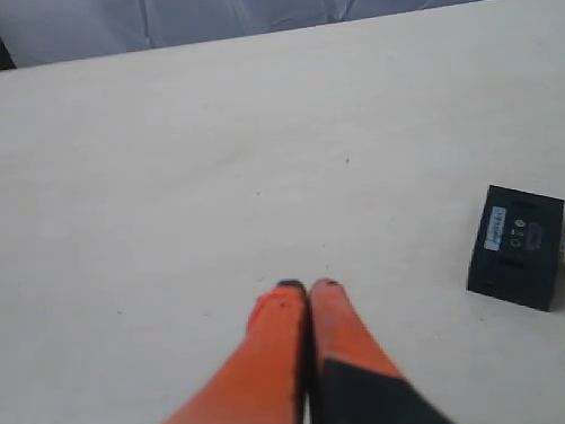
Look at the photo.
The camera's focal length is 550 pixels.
[request] What's the distance to the spot at pixel (x=165, y=217) from the camera position? Tell me briefly.
[reply] Depth: 47.7 centimetres.
[request] Find the distance between the spot at pixel (x=458, y=138) and the camera. Tell me briefly.
[reply] Looks like 49.7 centimetres.
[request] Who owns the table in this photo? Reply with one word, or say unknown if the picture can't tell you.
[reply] Unknown
[request] For this image, determine the depth of the point @ (x=518, y=245). Tell me briefly.
[reply] About 38.2 centimetres from the camera.
[request] What's the range from the camera to the spot at pixel (x=210, y=127)? Tell me briefly.
[reply] 55.0 centimetres from the camera.
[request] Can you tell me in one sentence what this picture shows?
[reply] A gripper with orange-red fingers reaches over a mostly bare, pale tabletop, with a small black rectangular object bearing white markings off to the right.
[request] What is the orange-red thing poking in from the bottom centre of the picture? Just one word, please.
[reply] Gripper
